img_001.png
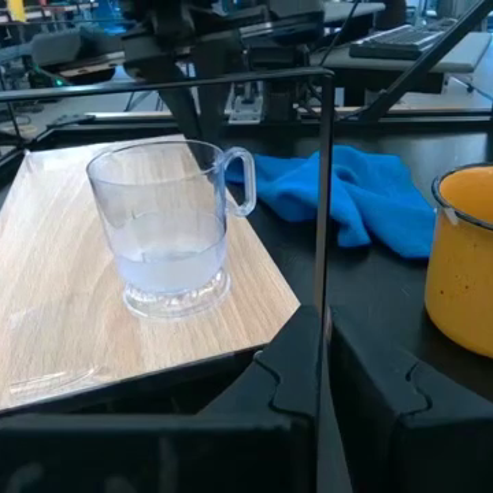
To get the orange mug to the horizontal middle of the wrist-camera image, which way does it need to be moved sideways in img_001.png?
left
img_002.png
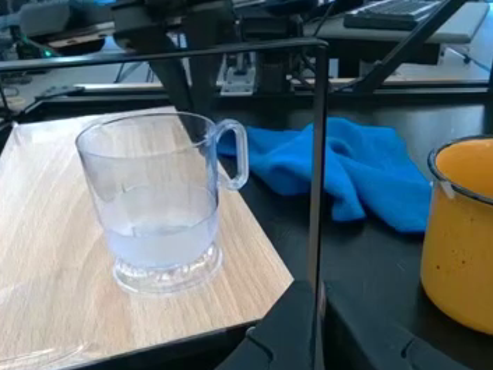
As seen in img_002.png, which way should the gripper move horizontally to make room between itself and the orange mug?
left
